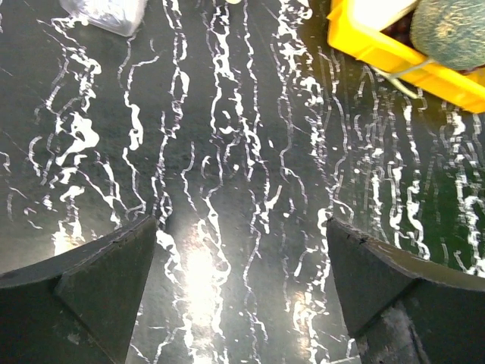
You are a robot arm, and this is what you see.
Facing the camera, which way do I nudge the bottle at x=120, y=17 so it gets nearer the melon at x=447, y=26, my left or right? left
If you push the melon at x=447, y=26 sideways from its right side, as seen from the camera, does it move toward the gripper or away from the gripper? toward the gripper
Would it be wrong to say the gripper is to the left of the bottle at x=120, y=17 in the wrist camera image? yes
